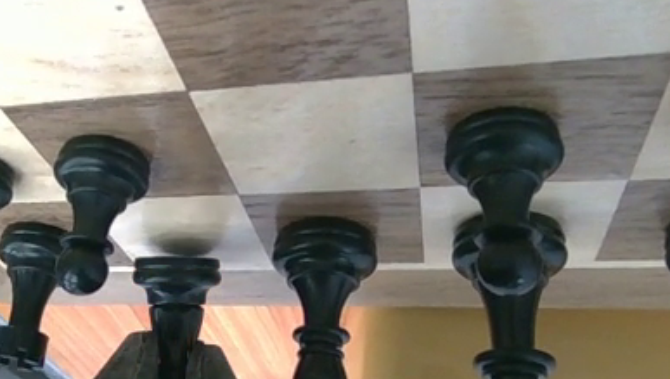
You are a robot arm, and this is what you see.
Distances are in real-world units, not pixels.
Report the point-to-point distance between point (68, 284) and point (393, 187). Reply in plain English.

The Euclidean distance from point (68, 284) to point (393, 187) measures 5.5cm.

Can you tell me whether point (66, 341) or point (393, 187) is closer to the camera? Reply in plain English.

Point (66, 341) and point (393, 187) differ in depth, and the closer of them is point (393, 187).

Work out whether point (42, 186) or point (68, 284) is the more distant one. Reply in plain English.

Between point (42, 186) and point (68, 284), the more distant from the lens is point (42, 186).

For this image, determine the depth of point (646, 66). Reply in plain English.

Along the camera's viewing axis, point (646, 66) is 10.0cm out.

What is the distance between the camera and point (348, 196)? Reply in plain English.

Relative to the camera, point (348, 196) sits at a depth of 13.0cm.

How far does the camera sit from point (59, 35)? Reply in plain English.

Point (59, 35) has a depth from the camera of 9.5cm.

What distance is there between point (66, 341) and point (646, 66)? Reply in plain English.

distance from point (66, 341) to point (646, 66) is roughly 25.5cm

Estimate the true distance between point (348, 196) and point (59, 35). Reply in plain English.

Measured in 3D, the distance from point (348, 196) to point (59, 35) is 5.6cm.

